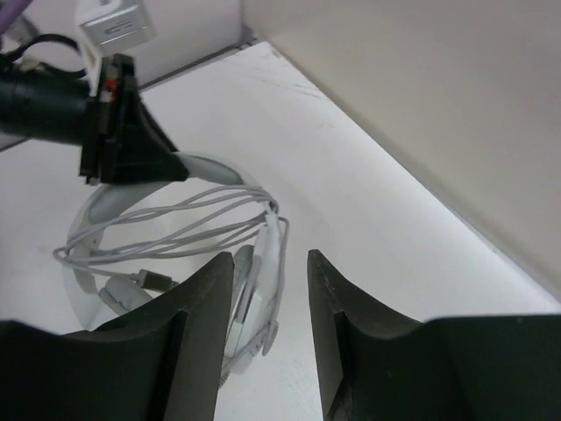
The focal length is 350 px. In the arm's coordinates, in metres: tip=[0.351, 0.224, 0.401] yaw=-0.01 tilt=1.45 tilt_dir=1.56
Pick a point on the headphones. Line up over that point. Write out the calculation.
Headphones: pixel (258, 282)
Going straight down, the gripper lands at: (268, 379)
Gap right in the image: about -0.009 m
Gap up in the image: about 0.043 m
Image right, in the arm's axes = (cos(yaw), sin(yaw)) = (cos(-0.01), sin(-0.01)) = (1.000, -0.010)
Image up, in the arm's axes = (-sin(yaw), cos(yaw)) = (0.010, 1.000)
Move = gap right * image right + gap up * image up = -0.009 * (1.000, -0.010) + 0.043 * (0.010, 1.000) = (-0.009, 0.043) m
Goal = tip + move = (0.351, 0.224) + (-0.009, 0.043) = (0.342, 0.267) m
Distance to move = sqrt((-0.009)^2 + 0.043^2) = 0.044 m
Lined up before moving (within 0.02 m)? 0.044 >= 0.02, so no
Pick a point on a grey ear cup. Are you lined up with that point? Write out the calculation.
Grey ear cup: pixel (121, 294)
Going straight down, the gripper lands at: (268, 379)
Gap right in the image: about -0.120 m
Gap up in the image: about 0.032 m
Image right, in the arm's axes = (cos(yaw), sin(yaw)) = (cos(-0.01), sin(-0.01)) = (1.000, -0.010)
Image up, in the arm's axes = (-sin(yaw), cos(yaw)) = (0.010, 1.000)
Move = gap right * image right + gap up * image up = -0.120 * (1.000, -0.010) + 0.032 * (0.010, 1.000) = (-0.120, 0.033) m
Goal = tip + move = (0.351, 0.224) + (-0.120, 0.033) = (0.231, 0.257) m
Distance to move = sqrt((-0.120)^2 + 0.033^2) = 0.124 m
Lined up (within 0.02 m)? 0.124 >= 0.02, so no
